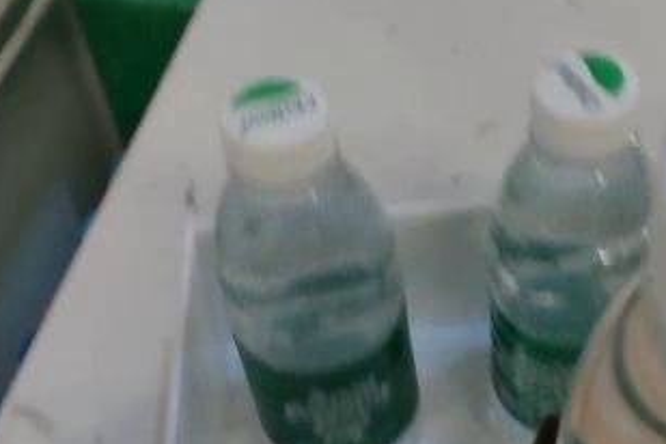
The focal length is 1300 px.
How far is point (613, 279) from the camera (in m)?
0.408
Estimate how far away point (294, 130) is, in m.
0.362
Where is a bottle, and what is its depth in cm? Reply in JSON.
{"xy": [302, 236], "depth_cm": 38.7}
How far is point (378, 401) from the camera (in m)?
0.447
